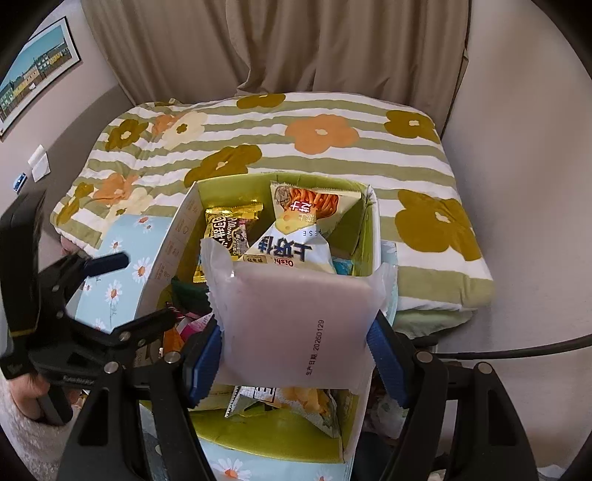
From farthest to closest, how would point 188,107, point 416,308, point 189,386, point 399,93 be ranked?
point 188,107
point 399,93
point 416,308
point 189,386

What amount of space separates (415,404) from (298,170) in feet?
2.458

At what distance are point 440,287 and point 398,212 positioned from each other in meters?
0.222

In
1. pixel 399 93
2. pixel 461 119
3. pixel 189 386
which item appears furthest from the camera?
pixel 399 93

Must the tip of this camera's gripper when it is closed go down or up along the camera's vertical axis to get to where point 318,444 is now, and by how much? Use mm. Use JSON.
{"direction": "down", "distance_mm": 142}

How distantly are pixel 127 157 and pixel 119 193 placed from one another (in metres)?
0.269

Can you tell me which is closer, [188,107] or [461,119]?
[461,119]

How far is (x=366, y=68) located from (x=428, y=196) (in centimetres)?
84.9

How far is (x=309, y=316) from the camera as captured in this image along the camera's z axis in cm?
10.1

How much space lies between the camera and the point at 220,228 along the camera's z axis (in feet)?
0.912

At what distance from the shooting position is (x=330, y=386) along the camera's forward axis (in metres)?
0.111

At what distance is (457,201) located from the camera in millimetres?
565

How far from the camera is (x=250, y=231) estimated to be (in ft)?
0.948

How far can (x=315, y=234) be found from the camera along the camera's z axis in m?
0.225

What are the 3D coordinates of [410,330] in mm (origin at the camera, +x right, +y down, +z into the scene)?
(322, 221, 564)

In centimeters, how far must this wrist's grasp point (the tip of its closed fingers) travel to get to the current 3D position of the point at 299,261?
10.2

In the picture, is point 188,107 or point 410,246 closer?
point 410,246

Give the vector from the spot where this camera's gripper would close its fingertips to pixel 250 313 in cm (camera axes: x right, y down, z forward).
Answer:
(-2.2, -1.0, -3.2)

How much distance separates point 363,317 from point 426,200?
24.04 inches

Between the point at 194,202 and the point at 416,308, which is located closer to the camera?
the point at 194,202

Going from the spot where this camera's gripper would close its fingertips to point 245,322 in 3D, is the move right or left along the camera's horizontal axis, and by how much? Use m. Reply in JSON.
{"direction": "left", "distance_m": 0.025}

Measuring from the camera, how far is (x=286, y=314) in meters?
0.100

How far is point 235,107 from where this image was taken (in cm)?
96.9

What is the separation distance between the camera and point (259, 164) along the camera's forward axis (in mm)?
758

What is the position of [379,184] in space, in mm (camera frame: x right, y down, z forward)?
(257, -216, 652)

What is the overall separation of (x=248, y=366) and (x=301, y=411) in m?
0.114

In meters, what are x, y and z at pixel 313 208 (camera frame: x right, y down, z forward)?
(0.016, -0.045, 0.228)
